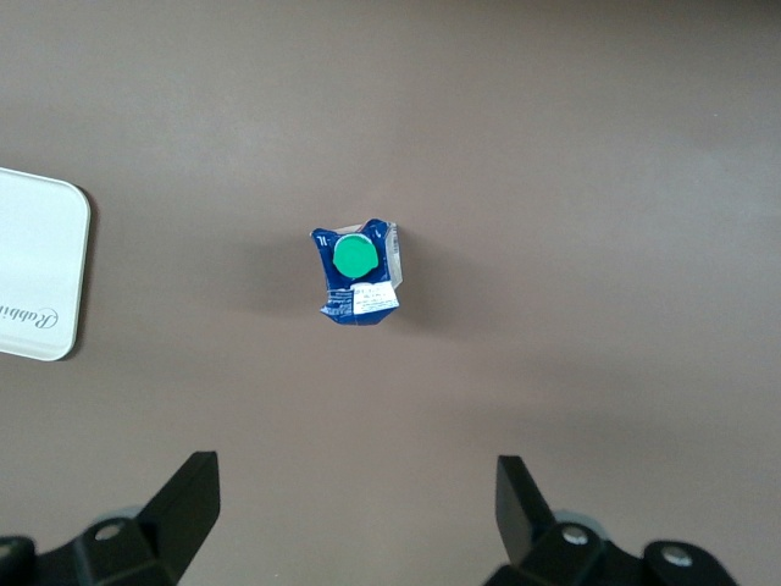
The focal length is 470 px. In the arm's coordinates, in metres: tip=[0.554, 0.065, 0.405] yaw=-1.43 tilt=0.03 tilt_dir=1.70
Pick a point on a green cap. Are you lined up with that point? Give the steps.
Green cap: at (356, 256)
Going straight down, the gripper lands at: (391, 306)
Offset right in the picture ~ -0.020 m
Offset up in the picture ~ 0.065 m
Picture right, in the arm's axes = (cos(yaw), sin(yaw)) = (cos(-1.43), sin(-1.43)) = (0.140, -0.990)
Picture up, in the arm's axes = (-sin(yaw), cos(yaw)) = (0.990, 0.140)
Move = offset right * picture right + offset up * picture up = -0.020 * (0.140, -0.990) + 0.065 * (0.990, 0.140) = (0.062, 0.029) m
Target = tip + move = (0.554, 0.065) + (0.062, 0.029) = (0.616, 0.094) m
Length of the move = sqrt(0.062**2 + 0.029**2) = 0.068 m
Lined up (within 0.02 m)? 0.068 >= 0.02, so no
